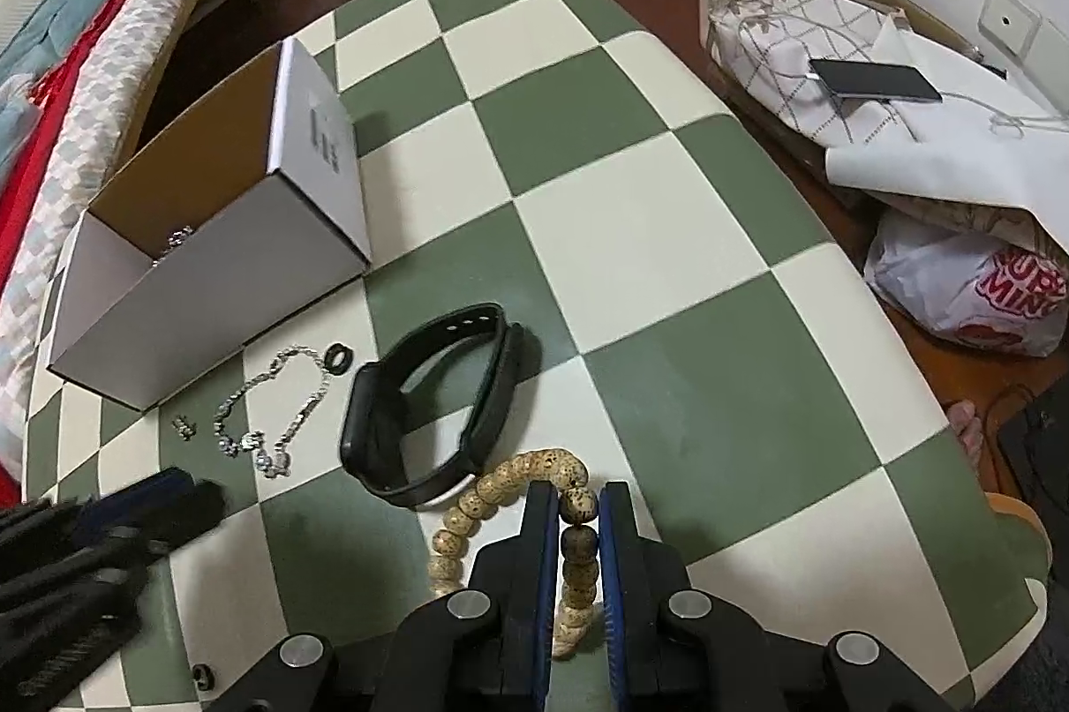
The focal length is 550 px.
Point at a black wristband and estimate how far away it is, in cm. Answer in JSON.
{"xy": [372, 430], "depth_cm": 16.3}
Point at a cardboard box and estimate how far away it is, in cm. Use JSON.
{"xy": [254, 167], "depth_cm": 26.4}
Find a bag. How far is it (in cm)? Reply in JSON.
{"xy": [975, 290], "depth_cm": 44.8}
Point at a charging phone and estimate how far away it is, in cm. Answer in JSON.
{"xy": [847, 79], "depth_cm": 48.2}
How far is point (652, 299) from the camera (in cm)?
18.8
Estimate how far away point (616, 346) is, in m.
0.18
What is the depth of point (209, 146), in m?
0.24
